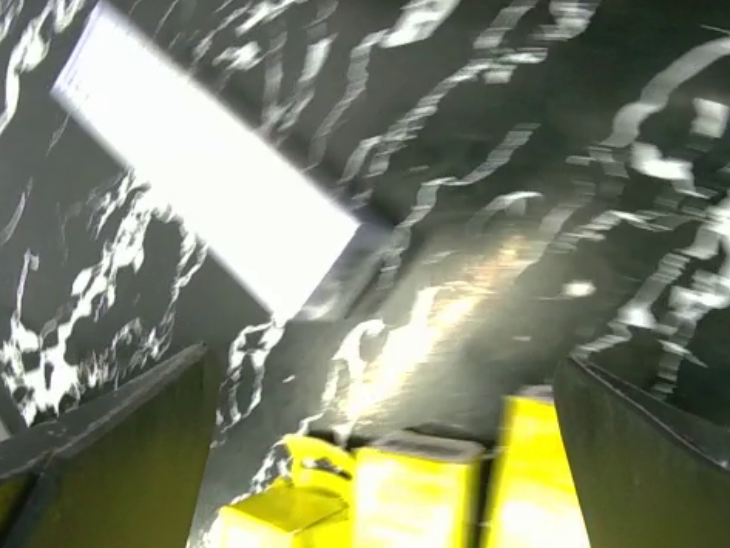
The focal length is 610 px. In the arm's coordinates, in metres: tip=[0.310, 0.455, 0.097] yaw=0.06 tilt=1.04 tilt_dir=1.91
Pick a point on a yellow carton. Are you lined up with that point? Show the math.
Yellow carton: pixel (414, 479)
Where the gripper would land if lowered straight down: (476, 366)
Error right in the picture ≈ -0.012 m
Error up in the picture ≈ -0.035 m
Picture right, in the arm's axes = (cos(yaw), sin(yaw)) = (cos(0.06), sin(0.06)) = (0.998, 0.060)
Picture up, in the arm's axes = (-sin(yaw), cos(yaw)) = (-0.060, 0.998)
Move = error right · picture right + error up · picture up = -0.012 · (0.998, 0.060) + (-0.035) · (-0.060, 0.998) = (-0.010, -0.036) m
New position = tip + move = (0.310, 0.455) + (-0.010, -0.036) = (0.300, 0.419) m
Distance to move = √((-0.010)² + (-0.036)²) = 0.037 m
Lined up (within 0.02 m)? 0.037 ≥ 0.02, so no
